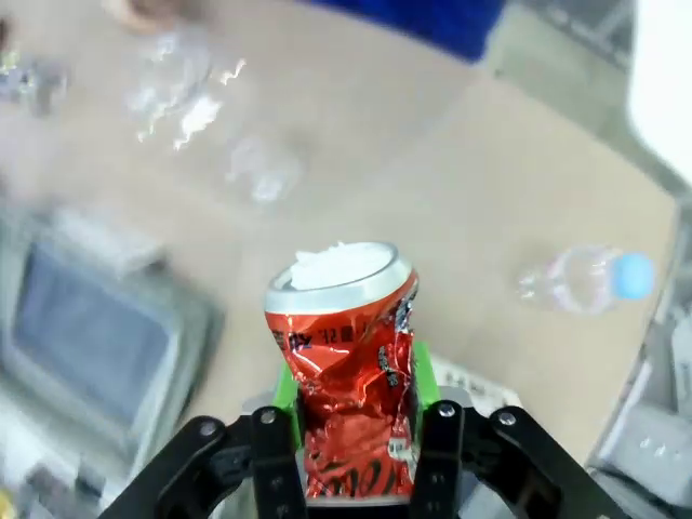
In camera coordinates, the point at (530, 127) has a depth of 38.2 centimeters.
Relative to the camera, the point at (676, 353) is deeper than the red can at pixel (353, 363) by 101.6 centimeters.
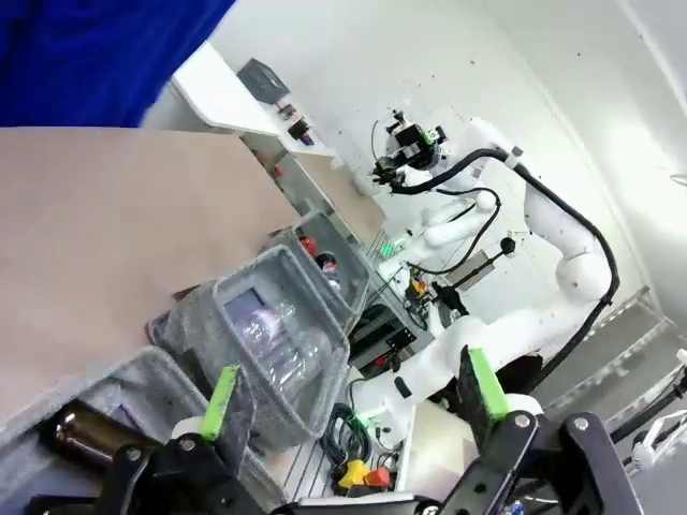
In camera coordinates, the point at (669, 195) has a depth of 200.7 centimeters.
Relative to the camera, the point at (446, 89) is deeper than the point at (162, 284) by 263.8 centimeters.
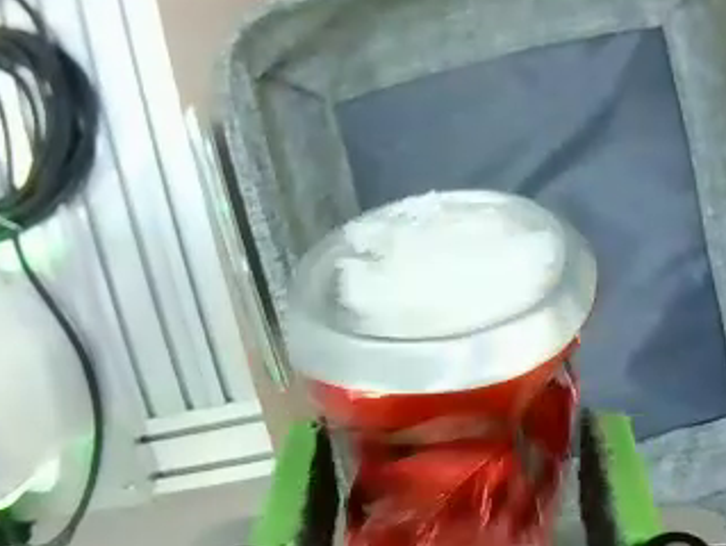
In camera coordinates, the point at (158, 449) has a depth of 57.2 centimeters.
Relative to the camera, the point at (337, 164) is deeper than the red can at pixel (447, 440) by 26.3 centimeters.
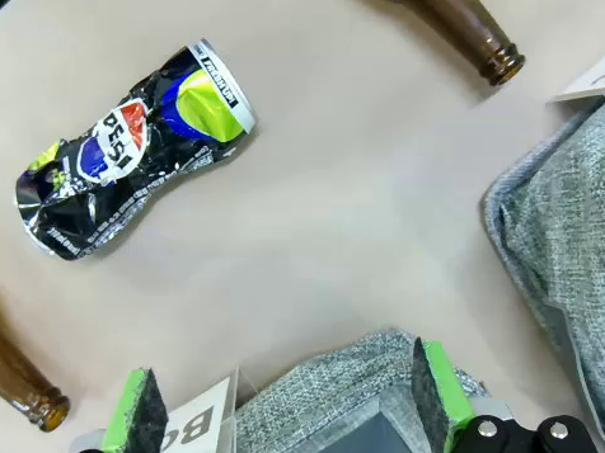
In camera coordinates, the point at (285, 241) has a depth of 24.5 centimeters.
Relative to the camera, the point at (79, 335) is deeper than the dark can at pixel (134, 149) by 3.8 centimeters.
